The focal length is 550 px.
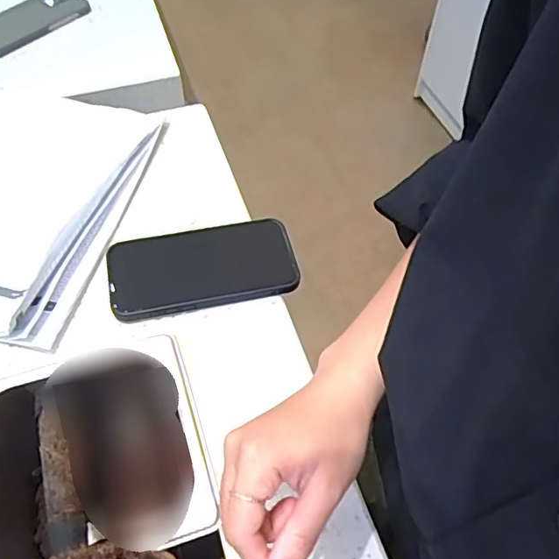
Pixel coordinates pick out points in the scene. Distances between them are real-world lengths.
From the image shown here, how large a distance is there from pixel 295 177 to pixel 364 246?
0.259 m

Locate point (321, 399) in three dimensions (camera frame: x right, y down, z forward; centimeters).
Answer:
(2.2, 6.5, 29.7)

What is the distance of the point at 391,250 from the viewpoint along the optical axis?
1404mm

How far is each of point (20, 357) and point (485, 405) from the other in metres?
0.357

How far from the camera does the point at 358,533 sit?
365 mm

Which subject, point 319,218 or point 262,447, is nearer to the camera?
point 262,447

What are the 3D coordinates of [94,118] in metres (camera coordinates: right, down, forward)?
(-0.206, -0.179, 0.597)

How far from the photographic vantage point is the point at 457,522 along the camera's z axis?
0.206 meters

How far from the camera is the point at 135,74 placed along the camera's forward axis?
859mm

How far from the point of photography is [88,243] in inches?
19.09

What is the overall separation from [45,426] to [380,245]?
1.130 meters

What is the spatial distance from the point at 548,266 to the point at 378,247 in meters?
1.229

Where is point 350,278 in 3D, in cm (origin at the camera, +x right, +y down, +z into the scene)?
(17.1, -0.3, 132.9)

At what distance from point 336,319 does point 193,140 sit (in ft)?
2.481

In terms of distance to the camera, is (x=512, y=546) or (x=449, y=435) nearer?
(x=512, y=546)

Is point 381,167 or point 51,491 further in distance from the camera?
point 381,167

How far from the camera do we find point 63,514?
0.365 metres

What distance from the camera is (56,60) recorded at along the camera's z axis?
29.30 inches

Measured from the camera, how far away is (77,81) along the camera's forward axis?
0.799m

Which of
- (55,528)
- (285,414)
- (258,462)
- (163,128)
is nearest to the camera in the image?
(258,462)

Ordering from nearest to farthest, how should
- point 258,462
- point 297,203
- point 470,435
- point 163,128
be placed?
point 470,435 < point 258,462 < point 163,128 < point 297,203

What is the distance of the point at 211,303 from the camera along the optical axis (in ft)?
1.504
